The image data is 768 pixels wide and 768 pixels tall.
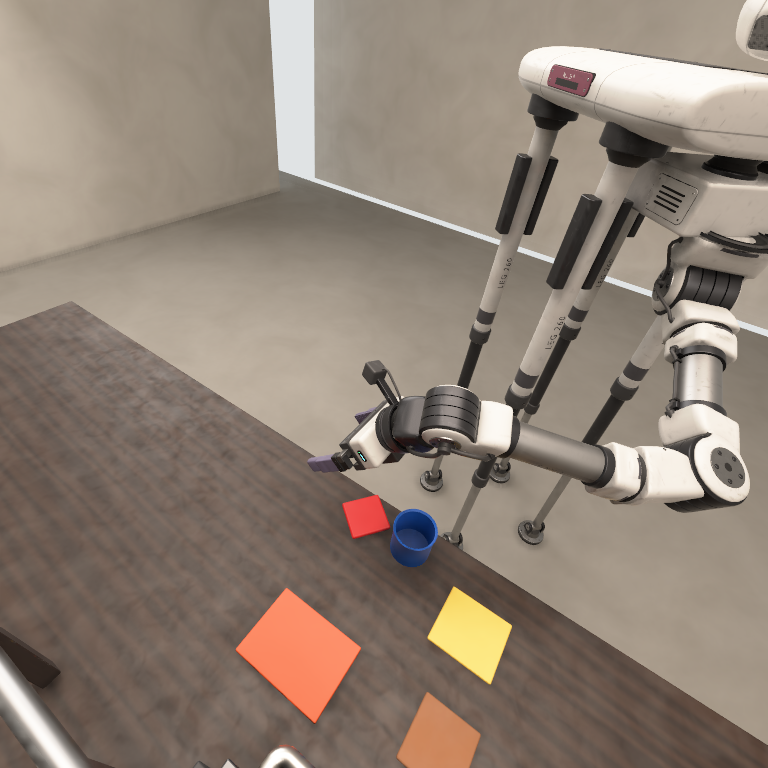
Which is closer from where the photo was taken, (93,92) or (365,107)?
(93,92)

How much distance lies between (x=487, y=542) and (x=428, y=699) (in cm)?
109.5

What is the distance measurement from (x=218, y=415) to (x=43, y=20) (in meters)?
2.875

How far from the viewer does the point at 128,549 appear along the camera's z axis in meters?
0.645

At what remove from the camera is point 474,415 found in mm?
475

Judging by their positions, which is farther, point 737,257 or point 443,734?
point 737,257

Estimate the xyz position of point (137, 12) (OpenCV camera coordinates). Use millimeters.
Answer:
(-1535, -2314, 2559)

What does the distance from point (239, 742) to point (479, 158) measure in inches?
157.85

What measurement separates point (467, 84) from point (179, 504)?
3.843 metres

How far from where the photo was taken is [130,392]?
0.889m

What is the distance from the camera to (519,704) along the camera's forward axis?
551 mm

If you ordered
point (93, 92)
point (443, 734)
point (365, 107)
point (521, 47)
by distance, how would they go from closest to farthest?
point (443, 734) < point (93, 92) < point (521, 47) < point (365, 107)

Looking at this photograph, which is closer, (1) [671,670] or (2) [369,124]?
(1) [671,670]

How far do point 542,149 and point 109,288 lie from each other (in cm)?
264.1

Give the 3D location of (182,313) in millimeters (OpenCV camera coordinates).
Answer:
(-1196, -418, 2438)

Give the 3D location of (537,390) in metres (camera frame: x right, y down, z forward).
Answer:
(0.541, 0.023, 1.449)

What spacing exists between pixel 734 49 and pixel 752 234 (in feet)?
9.602

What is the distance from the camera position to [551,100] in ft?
2.554

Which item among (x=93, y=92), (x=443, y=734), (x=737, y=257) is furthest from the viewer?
(x=93, y=92)

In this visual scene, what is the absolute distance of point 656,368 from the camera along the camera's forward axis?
254.9cm

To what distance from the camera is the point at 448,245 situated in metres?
3.606

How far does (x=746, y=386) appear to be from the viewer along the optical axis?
2.510 meters

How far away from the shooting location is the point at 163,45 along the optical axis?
2.754 meters
